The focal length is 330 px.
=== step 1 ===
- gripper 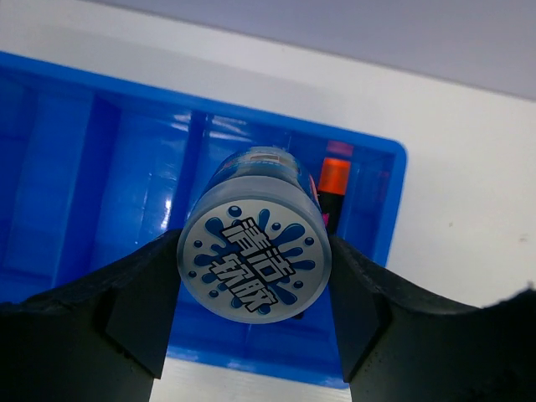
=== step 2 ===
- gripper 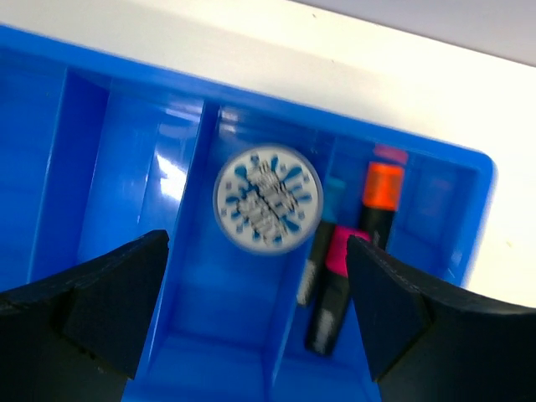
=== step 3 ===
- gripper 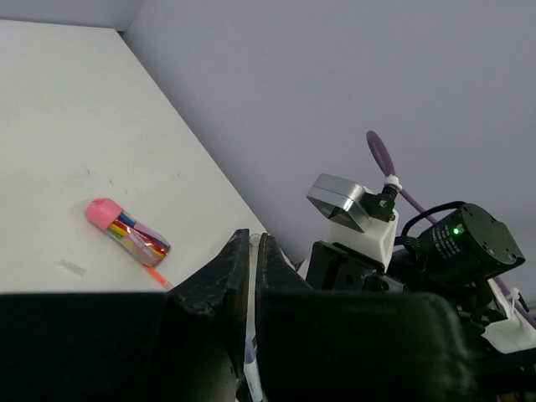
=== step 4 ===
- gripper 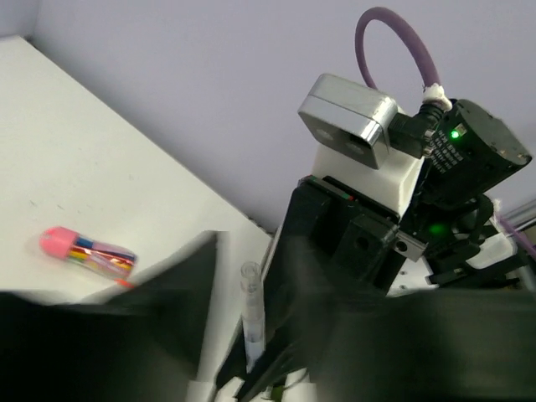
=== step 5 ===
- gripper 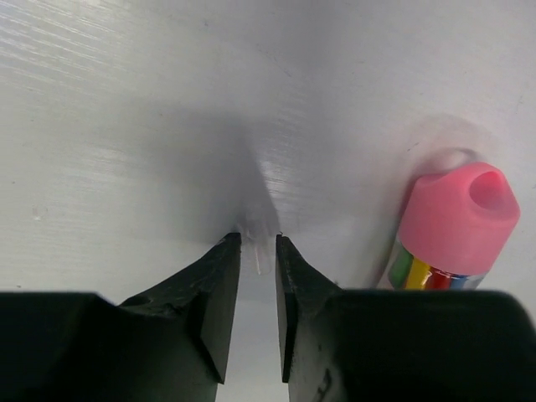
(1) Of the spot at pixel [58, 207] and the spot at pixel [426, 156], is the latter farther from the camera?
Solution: yep
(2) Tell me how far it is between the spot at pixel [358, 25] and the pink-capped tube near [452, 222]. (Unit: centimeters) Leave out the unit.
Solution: 8.3
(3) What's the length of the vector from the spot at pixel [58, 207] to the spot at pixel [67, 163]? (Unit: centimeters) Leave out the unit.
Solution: 1.9
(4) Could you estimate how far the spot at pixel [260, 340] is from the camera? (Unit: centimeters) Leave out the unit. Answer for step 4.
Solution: 16.9
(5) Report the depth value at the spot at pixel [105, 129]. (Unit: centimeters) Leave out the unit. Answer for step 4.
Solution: 68.1
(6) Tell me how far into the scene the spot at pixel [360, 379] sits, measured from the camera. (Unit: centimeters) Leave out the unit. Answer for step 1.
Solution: 9.2
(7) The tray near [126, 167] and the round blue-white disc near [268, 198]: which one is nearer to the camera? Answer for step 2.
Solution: round blue-white disc
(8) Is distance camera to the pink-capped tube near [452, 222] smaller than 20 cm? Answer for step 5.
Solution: yep
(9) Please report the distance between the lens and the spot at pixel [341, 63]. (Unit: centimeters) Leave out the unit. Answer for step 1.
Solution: 33.3
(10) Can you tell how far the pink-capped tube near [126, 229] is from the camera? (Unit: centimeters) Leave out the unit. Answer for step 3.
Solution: 48.1
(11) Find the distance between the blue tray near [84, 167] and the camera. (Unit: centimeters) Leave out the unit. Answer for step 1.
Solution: 26.9
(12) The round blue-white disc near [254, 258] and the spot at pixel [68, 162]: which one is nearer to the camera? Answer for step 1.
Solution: round blue-white disc near [254, 258]
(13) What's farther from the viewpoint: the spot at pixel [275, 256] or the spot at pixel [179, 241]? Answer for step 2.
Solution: spot at pixel [275, 256]
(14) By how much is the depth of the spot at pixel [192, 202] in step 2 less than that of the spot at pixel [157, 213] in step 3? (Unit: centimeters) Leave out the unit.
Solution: 34.8
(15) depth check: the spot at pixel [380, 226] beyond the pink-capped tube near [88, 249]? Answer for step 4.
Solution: nope
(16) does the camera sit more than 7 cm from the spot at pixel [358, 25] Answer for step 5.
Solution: yep
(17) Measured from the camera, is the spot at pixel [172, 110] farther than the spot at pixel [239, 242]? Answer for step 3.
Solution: yep
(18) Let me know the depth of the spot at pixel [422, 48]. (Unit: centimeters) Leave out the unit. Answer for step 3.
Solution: 57.2
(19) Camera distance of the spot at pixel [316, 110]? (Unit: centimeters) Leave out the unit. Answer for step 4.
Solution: 15.3
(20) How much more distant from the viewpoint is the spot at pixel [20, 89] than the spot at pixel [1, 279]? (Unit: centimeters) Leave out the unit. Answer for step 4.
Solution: 17.8
